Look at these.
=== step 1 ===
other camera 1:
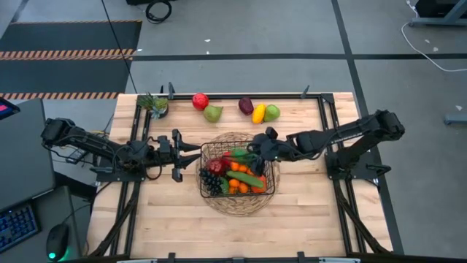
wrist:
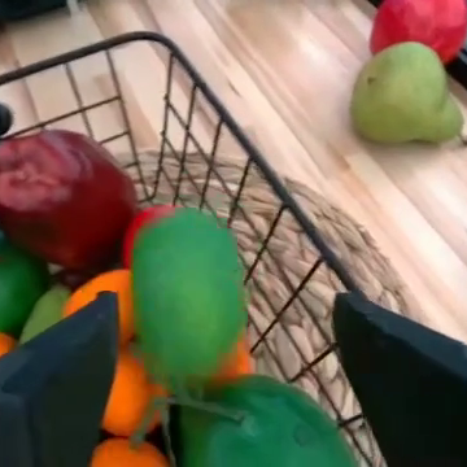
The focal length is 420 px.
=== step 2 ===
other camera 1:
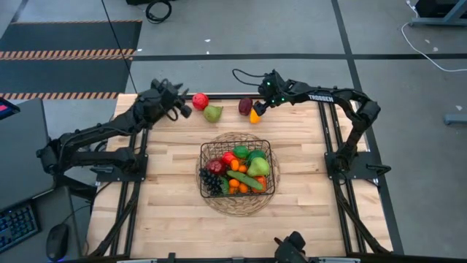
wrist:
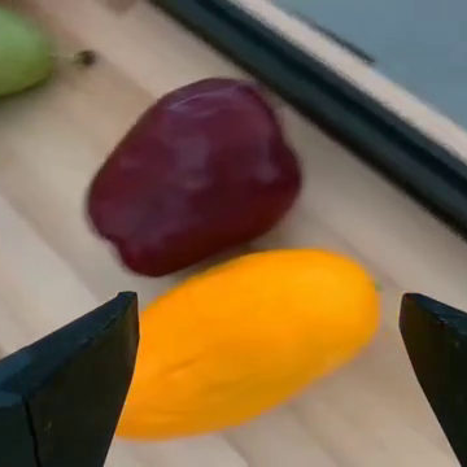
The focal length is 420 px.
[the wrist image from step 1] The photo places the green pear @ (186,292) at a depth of 150mm.
